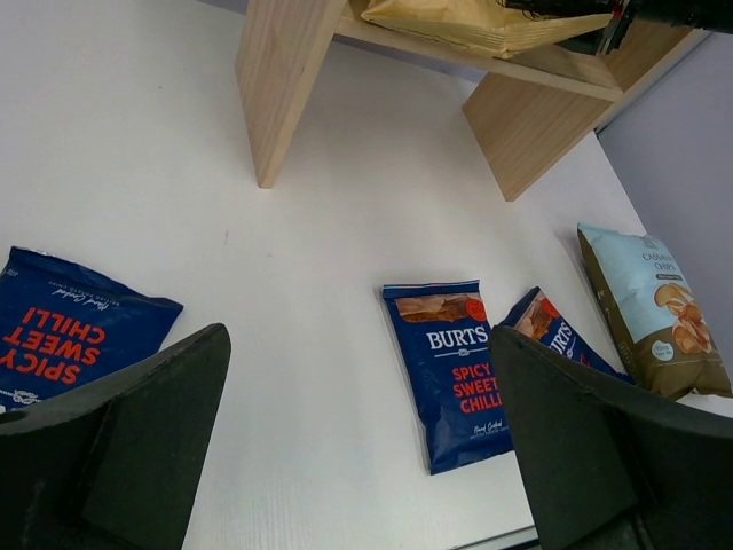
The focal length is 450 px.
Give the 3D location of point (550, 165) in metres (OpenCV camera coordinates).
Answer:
(0.261, -0.163, 0.637)

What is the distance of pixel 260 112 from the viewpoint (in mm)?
485

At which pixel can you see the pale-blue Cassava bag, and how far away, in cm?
(651,304), 60.2 cm

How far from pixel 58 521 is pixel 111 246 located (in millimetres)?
386

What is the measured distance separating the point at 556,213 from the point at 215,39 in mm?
570

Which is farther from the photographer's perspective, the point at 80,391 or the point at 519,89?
the point at 519,89

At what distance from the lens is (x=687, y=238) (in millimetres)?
846

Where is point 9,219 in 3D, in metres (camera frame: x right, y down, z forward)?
(-0.304, -0.051, 0.374)

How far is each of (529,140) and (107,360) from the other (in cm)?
61.1

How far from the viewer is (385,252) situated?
0.534 m

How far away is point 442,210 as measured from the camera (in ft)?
2.015

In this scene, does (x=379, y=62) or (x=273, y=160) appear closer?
(x=273, y=160)

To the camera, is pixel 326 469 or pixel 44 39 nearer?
pixel 326 469

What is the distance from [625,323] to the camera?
2.008 ft

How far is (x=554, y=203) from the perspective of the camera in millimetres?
746

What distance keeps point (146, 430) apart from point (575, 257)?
71.1 centimetres

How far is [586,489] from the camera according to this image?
0.286 feet

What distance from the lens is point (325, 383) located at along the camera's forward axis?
16.74 inches
